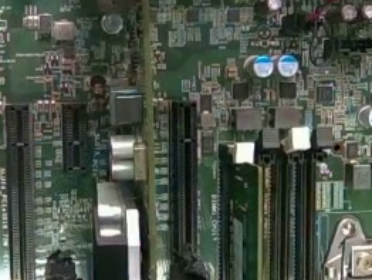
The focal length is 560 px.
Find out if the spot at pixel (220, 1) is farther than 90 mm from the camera yep
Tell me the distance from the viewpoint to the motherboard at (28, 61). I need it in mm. 202
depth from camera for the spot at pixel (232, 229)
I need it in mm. 221
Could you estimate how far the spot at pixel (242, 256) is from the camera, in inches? 8.5
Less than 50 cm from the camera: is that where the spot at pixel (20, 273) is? yep
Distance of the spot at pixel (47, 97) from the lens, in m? 0.205
